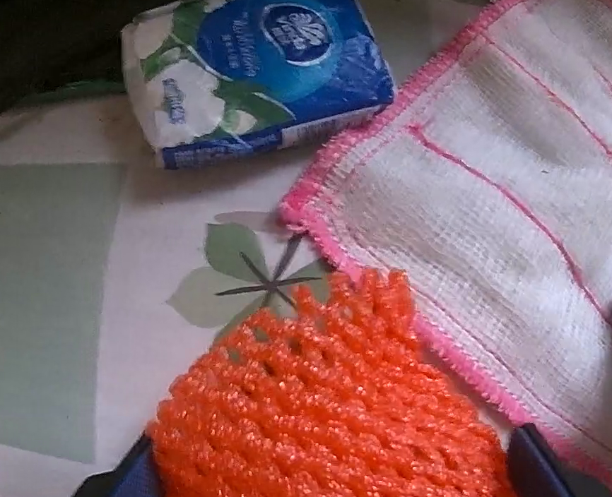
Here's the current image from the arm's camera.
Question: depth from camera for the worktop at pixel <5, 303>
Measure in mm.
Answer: About 117 mm

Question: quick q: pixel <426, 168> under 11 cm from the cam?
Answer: Nope

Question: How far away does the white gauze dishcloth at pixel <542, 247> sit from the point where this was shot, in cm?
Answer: About 13.5 cm

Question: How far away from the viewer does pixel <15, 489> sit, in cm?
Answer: About 10.2 cm

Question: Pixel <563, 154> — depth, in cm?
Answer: About 14.7 cm

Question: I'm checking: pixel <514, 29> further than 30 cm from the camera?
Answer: Nope

